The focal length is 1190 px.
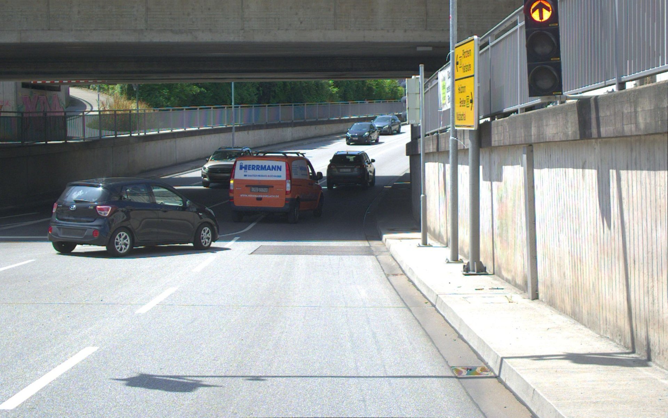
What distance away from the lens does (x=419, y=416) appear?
7845mm

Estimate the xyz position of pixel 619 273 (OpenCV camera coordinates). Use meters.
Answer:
(2.45, 0.59, 10.16)

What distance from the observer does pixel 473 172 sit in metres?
20.2

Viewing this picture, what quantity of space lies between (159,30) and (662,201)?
78.5 feet

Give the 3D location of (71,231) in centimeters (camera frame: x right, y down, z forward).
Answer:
(-485, 50, 2216)

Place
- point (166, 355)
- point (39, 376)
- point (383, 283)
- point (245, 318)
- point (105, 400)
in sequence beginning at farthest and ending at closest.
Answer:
point (383, 283) → point (245, 318) → point (166, 355) → point (39, 376) → point (105, 400)

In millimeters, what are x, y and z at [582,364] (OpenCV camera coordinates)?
(1935, 1221, 9195)

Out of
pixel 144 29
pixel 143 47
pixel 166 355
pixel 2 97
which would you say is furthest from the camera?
pixel 2 97

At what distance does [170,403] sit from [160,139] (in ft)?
176

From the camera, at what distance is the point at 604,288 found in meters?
10.7

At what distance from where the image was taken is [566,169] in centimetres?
1217

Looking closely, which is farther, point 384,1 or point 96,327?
point 384,1

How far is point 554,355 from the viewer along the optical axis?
9.66m

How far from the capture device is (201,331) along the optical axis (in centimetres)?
1226

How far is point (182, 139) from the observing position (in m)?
64.7

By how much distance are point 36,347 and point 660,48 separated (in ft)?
19.6

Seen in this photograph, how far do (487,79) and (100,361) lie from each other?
7.86 m

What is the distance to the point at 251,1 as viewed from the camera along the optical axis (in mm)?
31502

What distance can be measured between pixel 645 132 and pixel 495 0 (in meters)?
24.6

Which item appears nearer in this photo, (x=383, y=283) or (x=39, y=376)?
(x=39, y=376)

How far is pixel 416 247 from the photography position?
23200mm

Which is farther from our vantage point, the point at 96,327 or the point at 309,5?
the point at 309,5

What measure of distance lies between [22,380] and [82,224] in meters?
13.3
